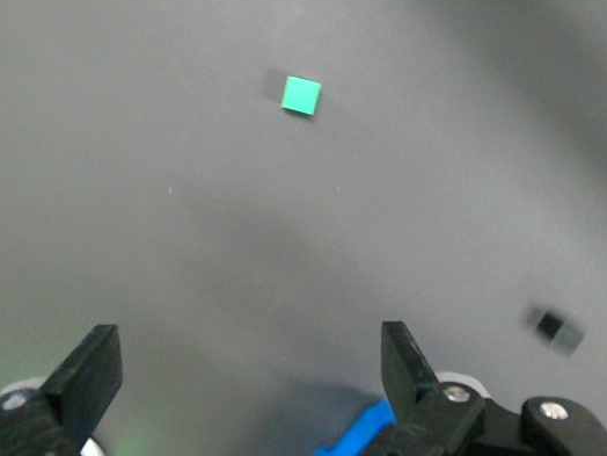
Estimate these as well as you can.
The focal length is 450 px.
I'd like to know the width of the green cube at (300, 94). Use inches. Number only. -> 1.6
Depth estimate for the black cube at (555, 327), please. Use inches. Number only. -> 23.7
For this image, determine the depth of the green cube at (300, 94). Use inches. Number only. -> 20.9
